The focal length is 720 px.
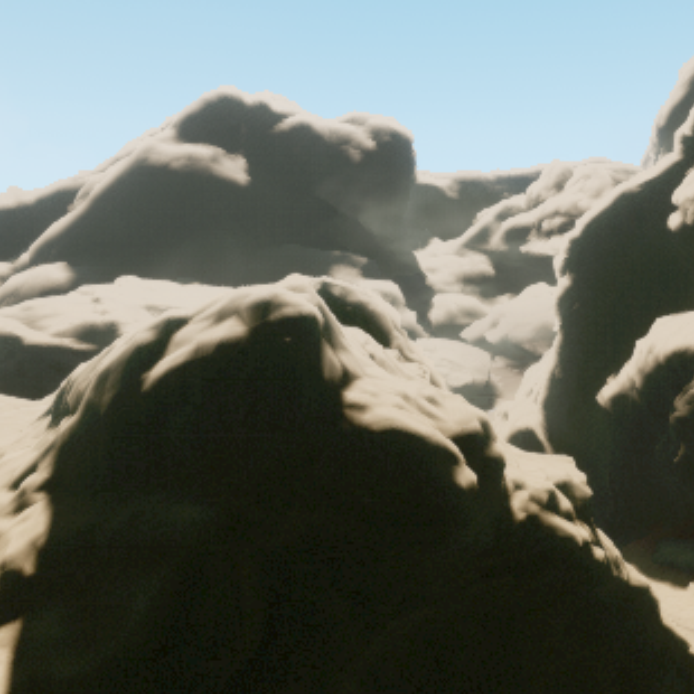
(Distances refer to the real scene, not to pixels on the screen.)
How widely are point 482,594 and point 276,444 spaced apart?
6.90m

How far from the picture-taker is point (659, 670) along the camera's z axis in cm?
1759

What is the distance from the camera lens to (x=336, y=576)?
43.1 feet

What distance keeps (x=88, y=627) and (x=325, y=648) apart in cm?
431

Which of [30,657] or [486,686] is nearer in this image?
[30,657]

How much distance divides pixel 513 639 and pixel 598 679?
2332 millimetres

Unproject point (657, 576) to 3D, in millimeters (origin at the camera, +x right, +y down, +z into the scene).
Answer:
(13896, 10203, 30947)

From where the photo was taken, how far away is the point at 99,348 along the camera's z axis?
1991 inches

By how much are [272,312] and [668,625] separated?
1355 centimetres

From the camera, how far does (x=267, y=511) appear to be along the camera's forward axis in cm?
1196

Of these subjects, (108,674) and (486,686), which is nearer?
(108,674)

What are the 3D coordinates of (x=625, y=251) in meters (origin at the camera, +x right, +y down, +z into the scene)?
(16.84, -5.74, 41.11)

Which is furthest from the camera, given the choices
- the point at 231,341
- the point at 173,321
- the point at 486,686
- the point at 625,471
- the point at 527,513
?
the point at 625,471

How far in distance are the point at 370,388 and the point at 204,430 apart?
2846 millimetres

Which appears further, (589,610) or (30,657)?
(589,610)

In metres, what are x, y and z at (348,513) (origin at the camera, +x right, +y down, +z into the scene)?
(0.09, 2.79, 12.31)

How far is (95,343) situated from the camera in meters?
50.7

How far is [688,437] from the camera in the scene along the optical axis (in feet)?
96.9

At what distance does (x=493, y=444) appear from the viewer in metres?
13.6

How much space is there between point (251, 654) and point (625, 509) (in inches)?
1195

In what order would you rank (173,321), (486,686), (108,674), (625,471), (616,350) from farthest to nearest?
1. (616,350)
2. (625,471)
3. (486,686)
4. (173,321)
5. (108,674)

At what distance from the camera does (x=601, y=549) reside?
16128 millimetres

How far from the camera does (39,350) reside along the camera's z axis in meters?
49.8
